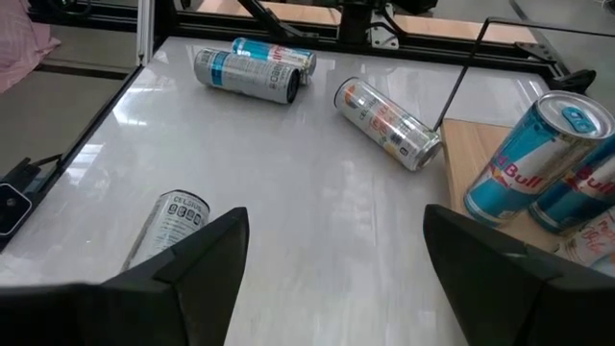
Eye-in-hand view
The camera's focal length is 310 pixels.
* **the blue can at pixel x=579, y=197 fingertip range:** 28 cm
* **the canned beverage at pixel x=396, y=130 side relative to gripper (left/right):** right
* **the canned beverage at pixel x=396, y=130 depth along approach from the jaw tips:** 29 cm
